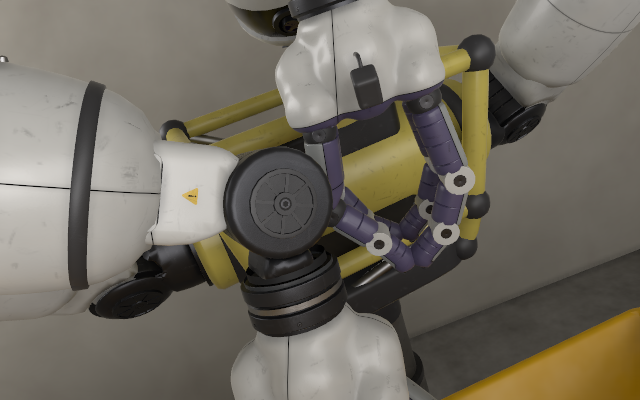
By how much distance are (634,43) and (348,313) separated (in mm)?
2090

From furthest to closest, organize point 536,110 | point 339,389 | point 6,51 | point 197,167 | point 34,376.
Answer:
point 34,376
point 6,51
point 536,110
point 339,389
point 197,167

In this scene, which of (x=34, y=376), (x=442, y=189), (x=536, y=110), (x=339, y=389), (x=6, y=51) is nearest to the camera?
(x=339, y=389)

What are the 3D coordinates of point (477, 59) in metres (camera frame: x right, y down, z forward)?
(0.218, -0.195, 0.616)

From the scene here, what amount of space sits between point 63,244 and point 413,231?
34.6 centimetres

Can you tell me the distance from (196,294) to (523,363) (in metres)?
1.571

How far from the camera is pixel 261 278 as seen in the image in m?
0.341

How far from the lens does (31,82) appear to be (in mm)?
255

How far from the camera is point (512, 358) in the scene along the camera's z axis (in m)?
1.845

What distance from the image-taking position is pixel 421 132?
0.394m

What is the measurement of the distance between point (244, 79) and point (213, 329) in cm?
105.2

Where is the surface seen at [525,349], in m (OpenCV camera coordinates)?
(0.863, 0.628, 1.867)

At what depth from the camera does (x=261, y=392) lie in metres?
0.357

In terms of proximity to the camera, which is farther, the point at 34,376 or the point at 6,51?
the point at 34,376

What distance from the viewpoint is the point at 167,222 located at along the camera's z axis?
11.68 inches

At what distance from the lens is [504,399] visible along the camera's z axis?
452 millimetres

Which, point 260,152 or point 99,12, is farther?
point 99,12

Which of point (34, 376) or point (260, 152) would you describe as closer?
point (260, 152)

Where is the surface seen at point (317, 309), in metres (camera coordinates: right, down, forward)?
(-0.002, 0.083, 0.337)

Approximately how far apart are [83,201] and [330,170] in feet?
0.693

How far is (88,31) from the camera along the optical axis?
4.782ft

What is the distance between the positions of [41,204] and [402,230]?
1.161 feet

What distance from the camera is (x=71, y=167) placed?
0.802ft
